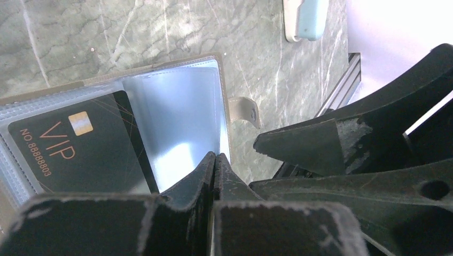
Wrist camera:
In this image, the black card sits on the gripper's left.
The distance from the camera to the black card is 12 cm.
